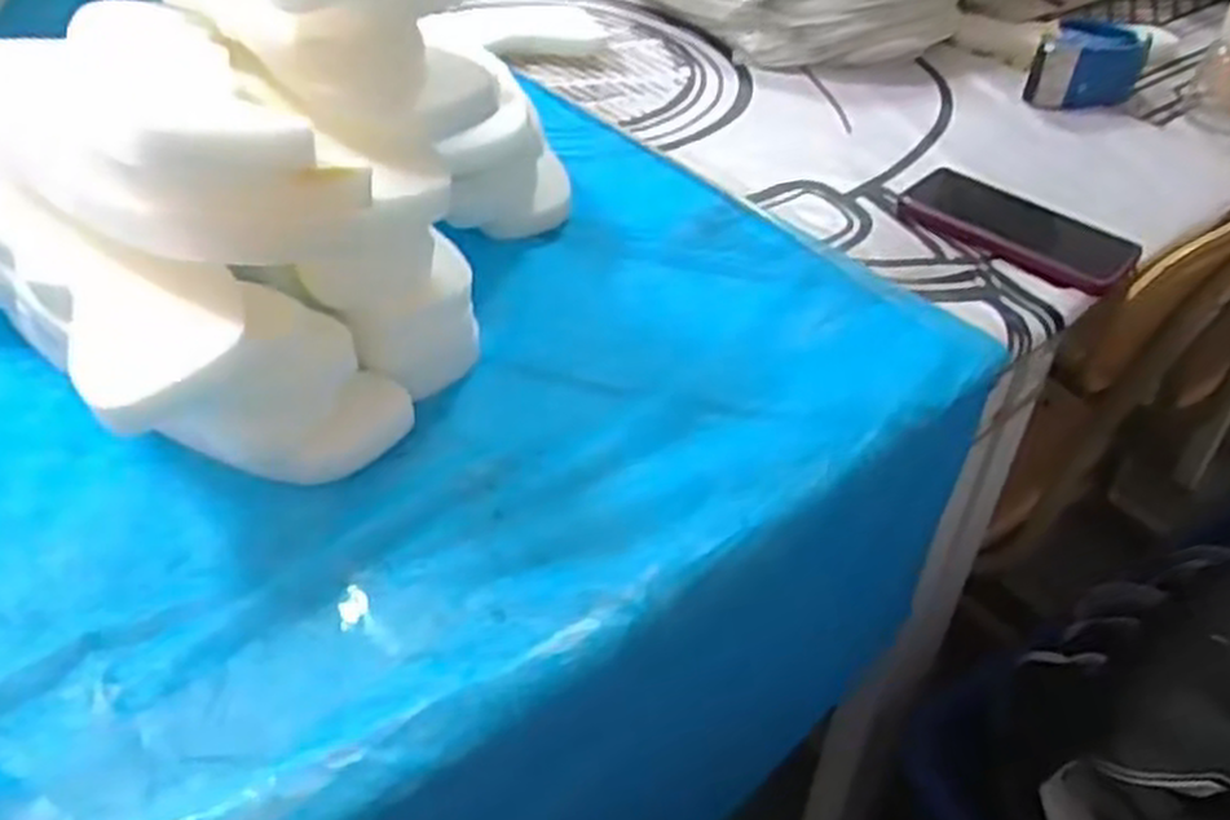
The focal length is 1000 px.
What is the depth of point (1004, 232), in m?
0.710
